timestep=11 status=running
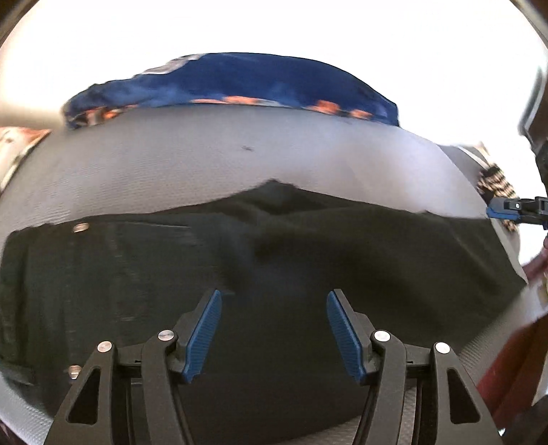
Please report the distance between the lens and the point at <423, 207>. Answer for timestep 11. 30.7 centimeters
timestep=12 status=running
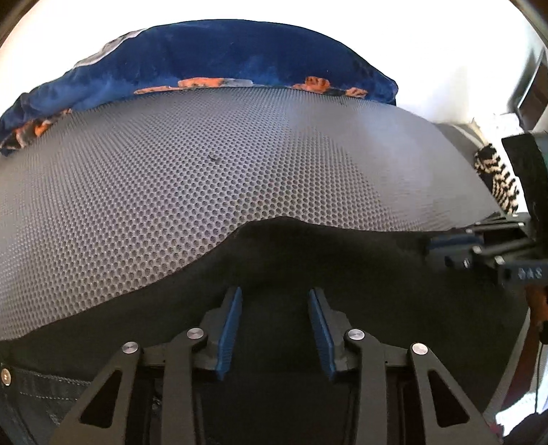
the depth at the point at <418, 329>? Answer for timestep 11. 17.0 centimeters
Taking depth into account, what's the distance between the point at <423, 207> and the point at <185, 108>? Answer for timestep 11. 47.8 centimeters
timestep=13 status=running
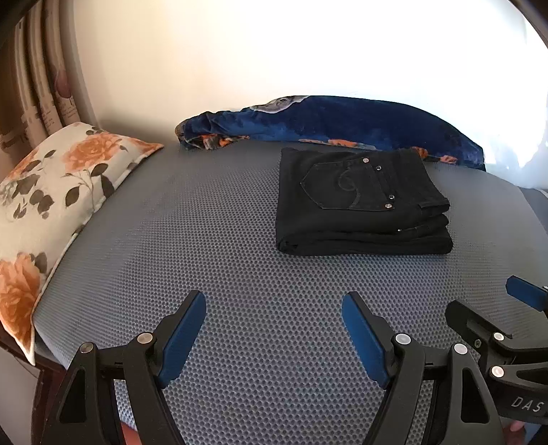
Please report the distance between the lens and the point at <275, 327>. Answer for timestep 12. 11.3 centimeters
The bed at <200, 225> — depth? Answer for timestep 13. 32.5 centimeters
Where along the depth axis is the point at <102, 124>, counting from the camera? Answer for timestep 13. 63.8 centimeters
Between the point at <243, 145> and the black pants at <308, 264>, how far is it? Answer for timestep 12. 13.9 centimeters
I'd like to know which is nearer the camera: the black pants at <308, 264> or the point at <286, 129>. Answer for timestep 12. The black pants at <308, 264>
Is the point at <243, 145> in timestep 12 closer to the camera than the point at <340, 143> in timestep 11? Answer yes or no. Yes
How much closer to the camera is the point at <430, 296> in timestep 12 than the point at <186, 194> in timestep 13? 24.6 centimeters
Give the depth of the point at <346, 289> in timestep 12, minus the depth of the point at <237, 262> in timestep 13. -13.4 centimeters
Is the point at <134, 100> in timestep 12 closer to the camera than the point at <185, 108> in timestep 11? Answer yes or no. Yes
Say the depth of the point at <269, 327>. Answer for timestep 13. 20.9 centimeters
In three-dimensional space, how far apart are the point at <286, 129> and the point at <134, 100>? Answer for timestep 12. 23.0 centimeters
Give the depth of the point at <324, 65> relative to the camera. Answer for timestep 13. 42.5 centimeters
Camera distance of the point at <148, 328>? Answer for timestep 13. 20.7 centimeters
